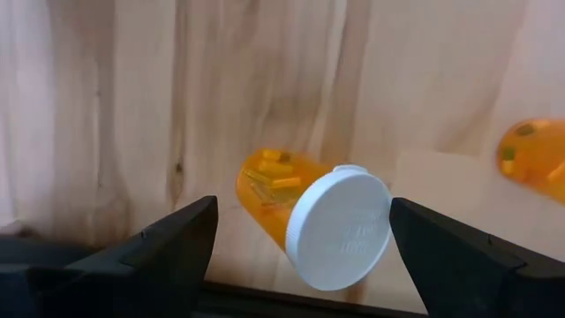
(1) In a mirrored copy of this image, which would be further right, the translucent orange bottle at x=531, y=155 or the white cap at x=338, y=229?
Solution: the white cap
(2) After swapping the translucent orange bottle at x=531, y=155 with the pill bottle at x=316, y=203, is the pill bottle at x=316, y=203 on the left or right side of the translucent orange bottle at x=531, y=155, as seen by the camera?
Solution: right
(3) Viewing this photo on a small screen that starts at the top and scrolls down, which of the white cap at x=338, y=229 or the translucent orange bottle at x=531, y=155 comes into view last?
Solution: the white cap
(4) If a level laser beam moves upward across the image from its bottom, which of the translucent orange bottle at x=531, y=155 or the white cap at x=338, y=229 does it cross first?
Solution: the white cap
